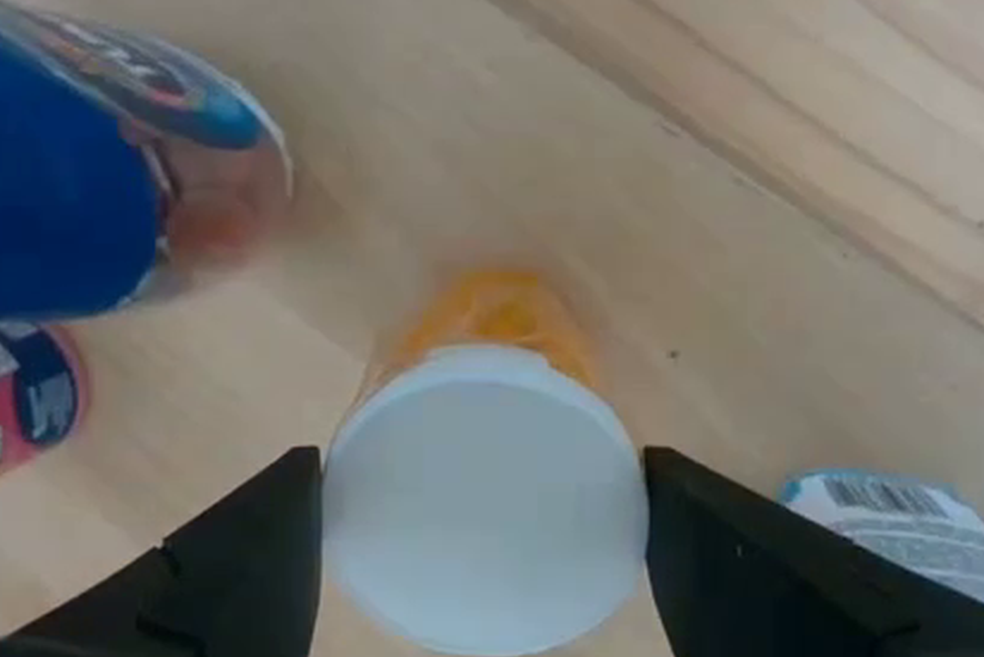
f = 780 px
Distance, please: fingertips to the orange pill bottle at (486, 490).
0.3 cm
